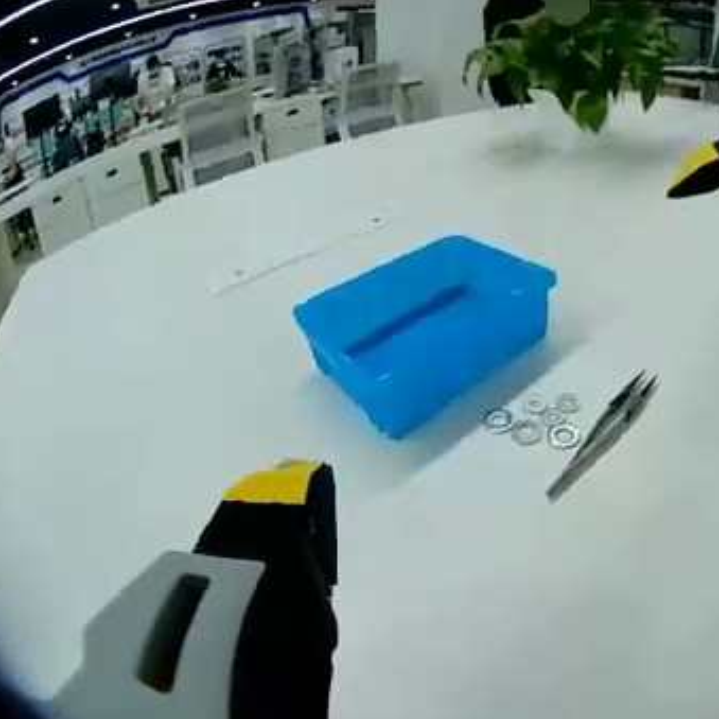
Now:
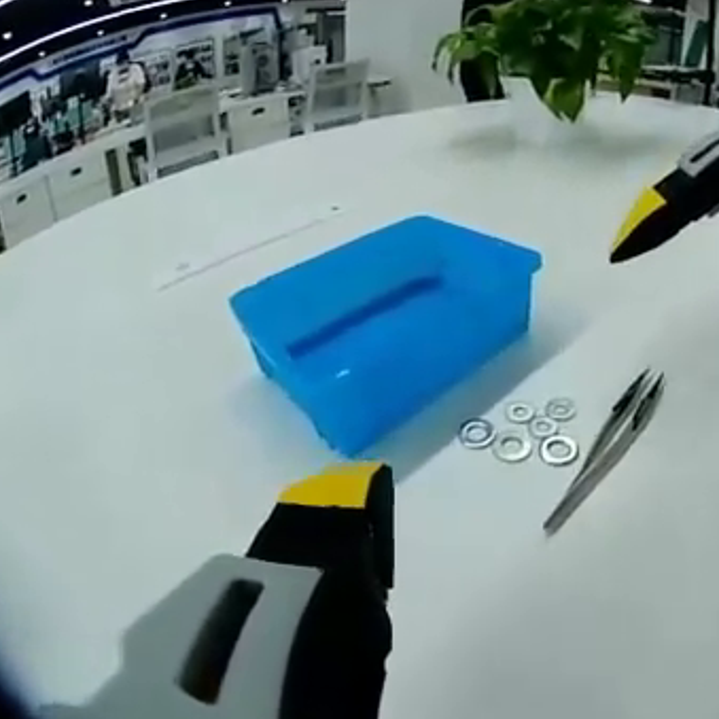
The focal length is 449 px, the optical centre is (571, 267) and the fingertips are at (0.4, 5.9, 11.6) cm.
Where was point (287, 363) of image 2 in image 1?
[344, 363]
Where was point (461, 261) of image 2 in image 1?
[487, 277]
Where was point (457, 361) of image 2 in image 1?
[484, 362]
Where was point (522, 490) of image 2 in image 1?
[533, 468]
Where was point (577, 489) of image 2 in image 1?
[575, 467]
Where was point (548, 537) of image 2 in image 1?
[551, 503]
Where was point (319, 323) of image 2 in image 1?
[372, 327]
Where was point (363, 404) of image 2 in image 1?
[410, 396]
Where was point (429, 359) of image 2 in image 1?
[461, 360]
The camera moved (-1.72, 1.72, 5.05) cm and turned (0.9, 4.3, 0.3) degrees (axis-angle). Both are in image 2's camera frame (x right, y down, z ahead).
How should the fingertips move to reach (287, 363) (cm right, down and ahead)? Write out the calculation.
In image 1: (344, 363)
Lens distortion: too large to triangulate
Estimated depth ≈ 17.4 cm
Right of the camera ≈ -13.1 cm
Down from the camera ≈ 4.4 cm
From the fingertips = (right, down, depth) − fingertips = (-13.1, 4.4, 17.4) − (0.4, 5.9, 11.6) = (-13.5, -1.5, 5.8) cm
If I closed now, would that point be between the fingertips? no
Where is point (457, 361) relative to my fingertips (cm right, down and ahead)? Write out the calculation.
In image 1: (484, 362)
Lens distortion: too large to triangulate
Estimated depth ≈ 24.2 cm
Right of the camera ≈ -6.4 cm
Down from the camera ≈ 5.3 cm
From the fingertips = (right, down, depth) − fingertips = (-6.4, 5.3, 24.2) − (0.4, 5.9, 11.6) = (-6.8, -0.6, 12.6) cm
If I closed now, would that point be between the fingertips? no
